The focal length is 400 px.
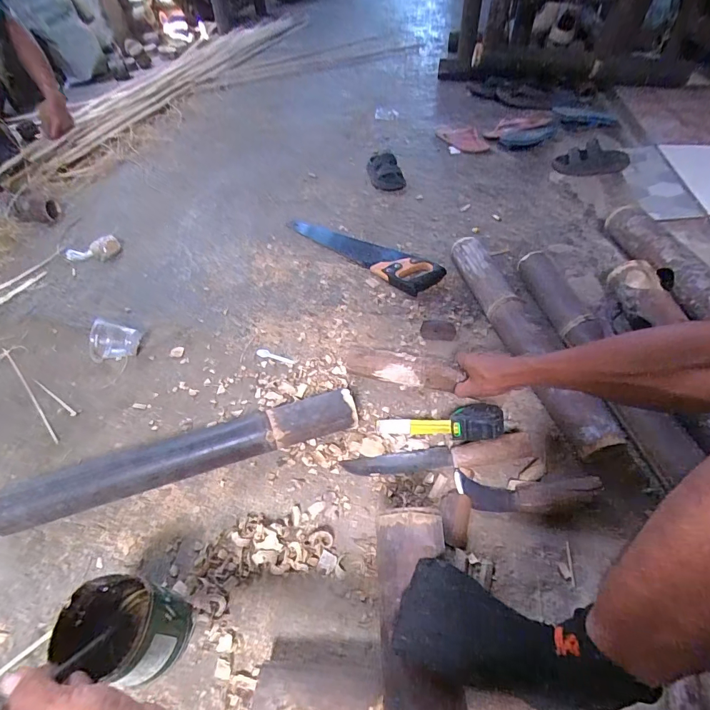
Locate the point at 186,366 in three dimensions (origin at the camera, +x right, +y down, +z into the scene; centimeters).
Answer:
(-33.2, 2.3, 78.9)

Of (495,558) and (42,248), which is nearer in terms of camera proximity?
(495,558)

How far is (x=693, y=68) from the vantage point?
1232 mm

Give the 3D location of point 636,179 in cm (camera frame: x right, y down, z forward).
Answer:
(75.6, -47.2, 107.5)

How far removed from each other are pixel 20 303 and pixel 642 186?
5.141ft

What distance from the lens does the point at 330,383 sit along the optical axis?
2.437ft

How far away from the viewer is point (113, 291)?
0.932 meters

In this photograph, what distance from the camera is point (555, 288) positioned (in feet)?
2.757

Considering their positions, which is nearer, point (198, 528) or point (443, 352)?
point (198, 528)

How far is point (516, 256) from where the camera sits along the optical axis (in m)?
0.940

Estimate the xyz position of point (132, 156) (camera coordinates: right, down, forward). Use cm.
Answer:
(-74.1, -66.3, 133.0)

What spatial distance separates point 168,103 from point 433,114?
1002 millimetres

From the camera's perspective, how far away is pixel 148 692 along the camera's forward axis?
475 millimetres

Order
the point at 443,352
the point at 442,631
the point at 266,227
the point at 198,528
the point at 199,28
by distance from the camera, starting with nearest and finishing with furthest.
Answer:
the point at 442,631 < the point at 198,528 < the point at 443,352 < the point at 266,227 < the point at 199,28

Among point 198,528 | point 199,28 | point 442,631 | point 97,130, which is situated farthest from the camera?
point 199,28

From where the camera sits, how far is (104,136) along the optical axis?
133.1 cm

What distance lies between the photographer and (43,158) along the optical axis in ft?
3.995

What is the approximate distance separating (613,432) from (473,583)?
0.321 m

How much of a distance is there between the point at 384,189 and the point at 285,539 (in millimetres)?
957

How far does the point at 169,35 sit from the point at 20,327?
170.2 cm

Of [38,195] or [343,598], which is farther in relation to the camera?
[38,195]

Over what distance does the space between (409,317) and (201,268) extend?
1.721 ft

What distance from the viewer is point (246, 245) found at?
1015 mm
